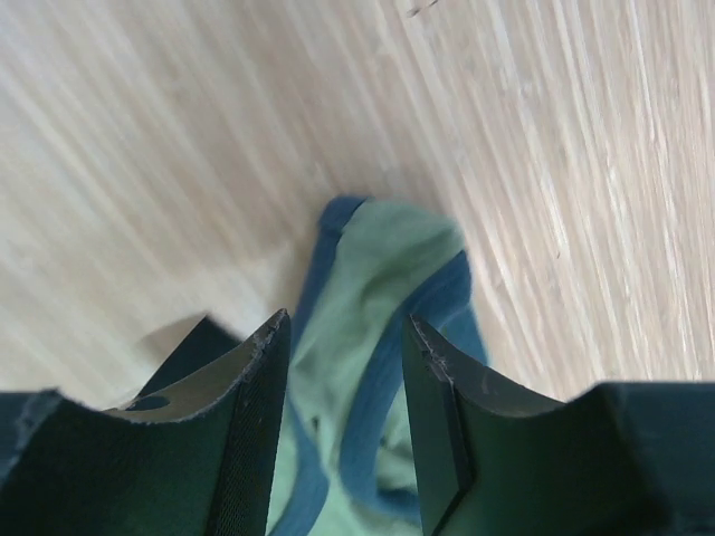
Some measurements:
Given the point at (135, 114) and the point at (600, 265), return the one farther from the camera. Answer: the point at (600, 265)
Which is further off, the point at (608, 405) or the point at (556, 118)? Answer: the point at (556, 118)
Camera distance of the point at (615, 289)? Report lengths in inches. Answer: about 9.4 inches
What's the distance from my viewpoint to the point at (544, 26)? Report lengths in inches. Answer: about 7.0 inches
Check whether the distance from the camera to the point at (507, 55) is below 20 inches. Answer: yes
